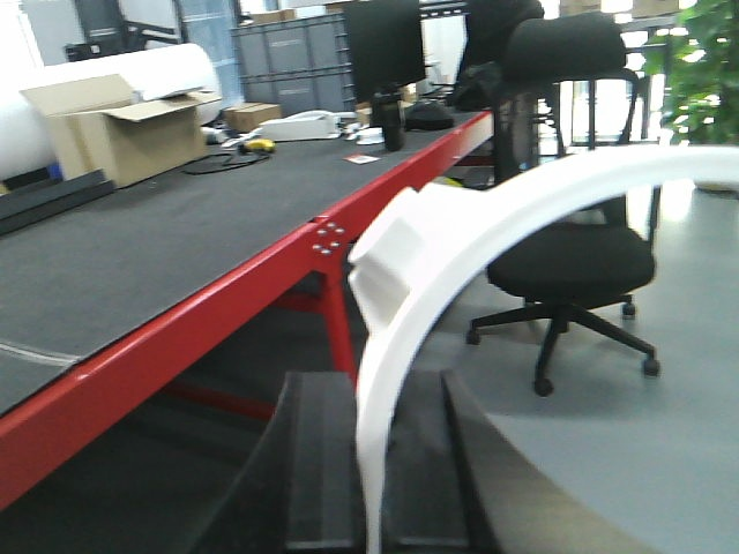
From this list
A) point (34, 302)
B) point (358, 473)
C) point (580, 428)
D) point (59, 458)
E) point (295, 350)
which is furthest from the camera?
point (295, 350)

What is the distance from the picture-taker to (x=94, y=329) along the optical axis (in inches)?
38.43

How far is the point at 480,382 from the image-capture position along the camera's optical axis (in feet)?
5.954

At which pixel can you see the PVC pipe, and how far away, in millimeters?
(461, 232), 103 millimeters

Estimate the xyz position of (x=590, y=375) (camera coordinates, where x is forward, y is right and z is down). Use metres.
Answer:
(1.766, 0.665, 0.352)

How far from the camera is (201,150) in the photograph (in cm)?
204.7

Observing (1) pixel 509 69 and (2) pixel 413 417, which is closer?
(2) pixel 413 417

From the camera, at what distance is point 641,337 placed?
190.1 centimetres

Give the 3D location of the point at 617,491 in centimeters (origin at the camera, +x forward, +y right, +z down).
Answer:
(137.6, 57.9, 54.6)

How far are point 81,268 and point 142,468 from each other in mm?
726

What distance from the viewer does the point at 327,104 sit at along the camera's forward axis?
7.995ft

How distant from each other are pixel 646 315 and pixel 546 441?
2.392 feet

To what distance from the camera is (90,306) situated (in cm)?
106.9

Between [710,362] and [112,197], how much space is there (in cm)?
187.0

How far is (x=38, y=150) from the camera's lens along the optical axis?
1.773 m

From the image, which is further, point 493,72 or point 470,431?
point 493,72

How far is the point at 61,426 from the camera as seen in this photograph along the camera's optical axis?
31.69 inches

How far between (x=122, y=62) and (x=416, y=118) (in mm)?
997
